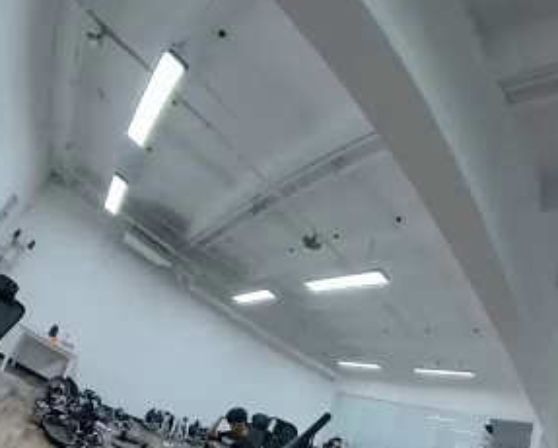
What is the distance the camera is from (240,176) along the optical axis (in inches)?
152.92

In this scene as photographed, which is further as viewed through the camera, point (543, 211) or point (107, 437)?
point (107, 437)

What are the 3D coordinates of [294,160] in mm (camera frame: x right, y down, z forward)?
(153, -683, 3294)

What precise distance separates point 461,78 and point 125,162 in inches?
180.42

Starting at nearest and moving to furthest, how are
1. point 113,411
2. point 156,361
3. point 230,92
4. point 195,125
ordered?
1. point 230,92
2. point 195,125
3. point 113,411
4. point 156,361

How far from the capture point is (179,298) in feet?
20.185

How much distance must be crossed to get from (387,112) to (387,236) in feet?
9.743

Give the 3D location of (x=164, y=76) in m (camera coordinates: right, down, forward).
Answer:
(-0.876, -1.105, 2.257)

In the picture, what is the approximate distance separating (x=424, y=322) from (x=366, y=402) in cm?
273.8

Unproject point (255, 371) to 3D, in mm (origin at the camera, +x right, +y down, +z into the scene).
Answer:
(-693, 3393, 6499)

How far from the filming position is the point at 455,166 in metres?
0.954

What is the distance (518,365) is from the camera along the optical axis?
5.518 ft

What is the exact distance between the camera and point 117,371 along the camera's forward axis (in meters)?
5.026

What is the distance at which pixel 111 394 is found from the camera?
189.21 inches

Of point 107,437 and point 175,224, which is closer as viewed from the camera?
point 107,437

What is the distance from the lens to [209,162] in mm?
3926

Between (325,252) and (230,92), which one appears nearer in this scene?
(230,92)

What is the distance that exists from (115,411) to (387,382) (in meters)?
5.848

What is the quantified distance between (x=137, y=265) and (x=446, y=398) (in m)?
6.985

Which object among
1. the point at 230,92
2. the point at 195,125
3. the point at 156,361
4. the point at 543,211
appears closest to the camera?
the point at 543,211

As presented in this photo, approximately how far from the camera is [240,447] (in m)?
2.420

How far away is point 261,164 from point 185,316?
4.011m

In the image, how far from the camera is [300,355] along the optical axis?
22.151 ft
